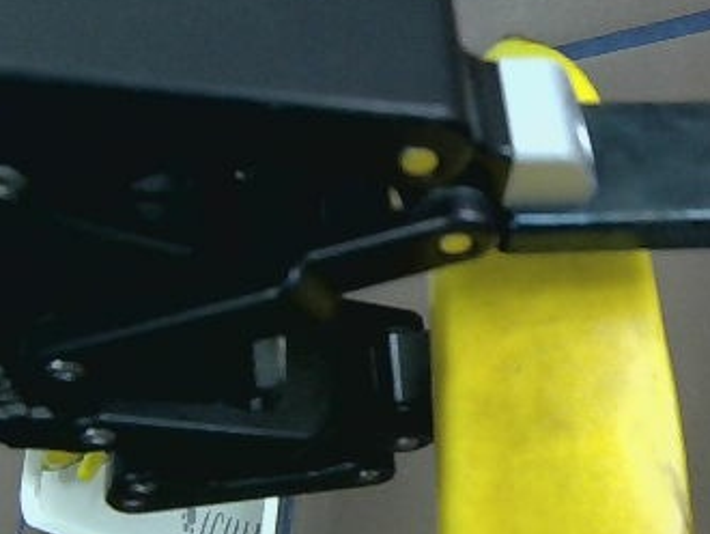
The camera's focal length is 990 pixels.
whether the spot at pixel [392, 166] is farther from the viewer than the spot at pixel [216, 304]
no

The spot at pixel [644, 429] is how far from the camera? I need it in centimeters. Digits only.
14.0

Which is closer to the camera if you compare the spot at pixel [192, 324] and the spot at pixel [261, 82]?
spot at pixel [261, 82]

Which sits in front relative to the camera, the spot at pixel [252, 410] or the spot at pixel [390, 85]?
spot at pixel [390, 85]

Say how far the spot at pixel [644, 429] is from the spot at pixel [252, 410]. I need it in centimeters. Digits only.
7.4

